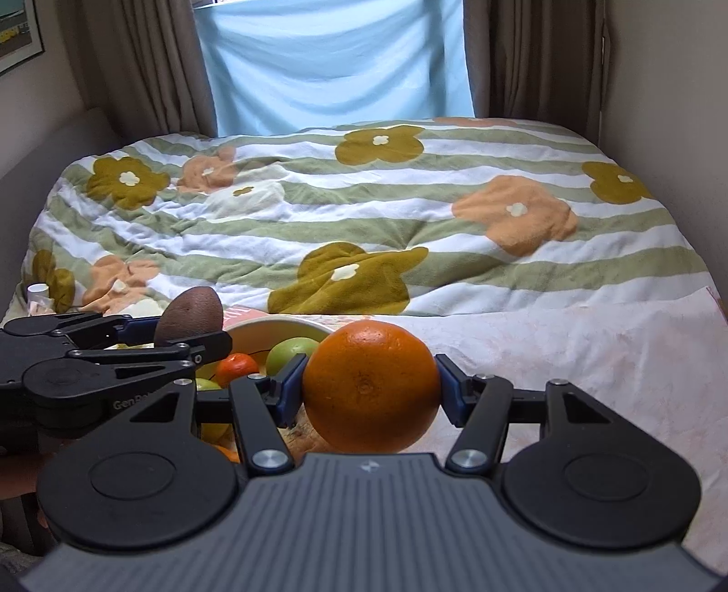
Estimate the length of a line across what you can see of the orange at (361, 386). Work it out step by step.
True size ≈ 4.9 cm
Opposite edges: (302, 386), (439, 386)
Size in the image = 439 − 302 = 137 px
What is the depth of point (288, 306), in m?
0.619
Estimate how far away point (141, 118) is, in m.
1.151
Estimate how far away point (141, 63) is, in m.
0.975
